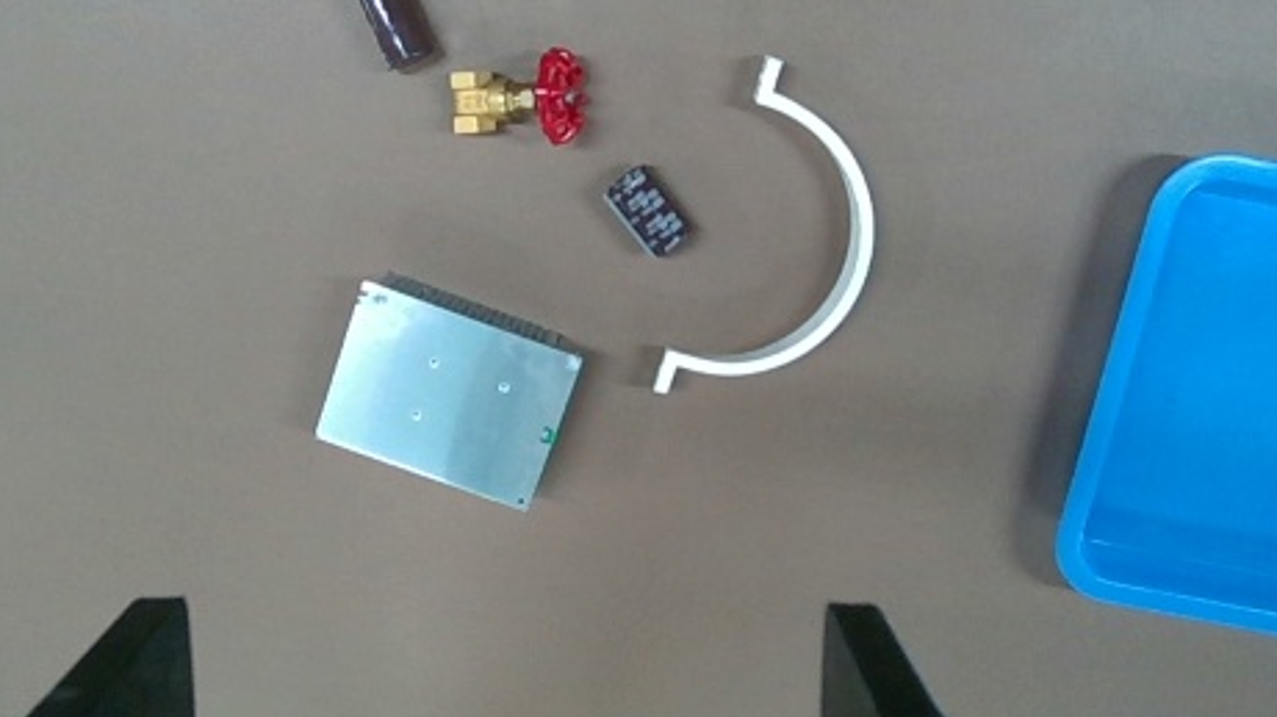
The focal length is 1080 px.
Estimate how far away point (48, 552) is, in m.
0.674
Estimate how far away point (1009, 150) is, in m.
0.603
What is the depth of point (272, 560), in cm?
66.8
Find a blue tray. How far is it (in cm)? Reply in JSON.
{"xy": [1264, 472], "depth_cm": 62.7}
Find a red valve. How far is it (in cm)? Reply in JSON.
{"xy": [560, 98], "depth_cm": 56.9}
